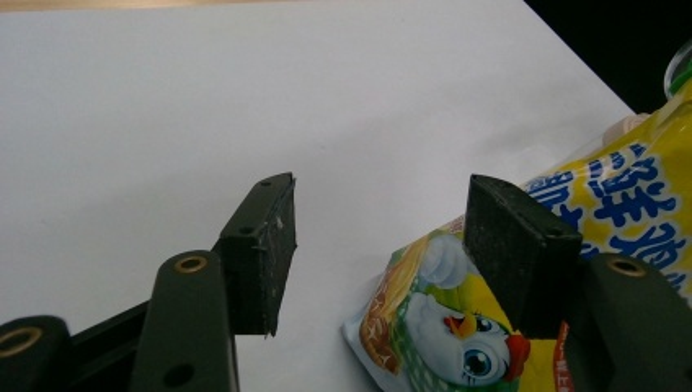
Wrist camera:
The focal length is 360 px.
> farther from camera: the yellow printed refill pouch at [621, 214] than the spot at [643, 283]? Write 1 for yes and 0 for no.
1
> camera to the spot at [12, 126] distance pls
19.1 centimetres
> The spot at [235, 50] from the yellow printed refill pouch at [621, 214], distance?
27.5 centimetres
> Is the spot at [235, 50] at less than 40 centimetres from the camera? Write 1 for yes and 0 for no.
1
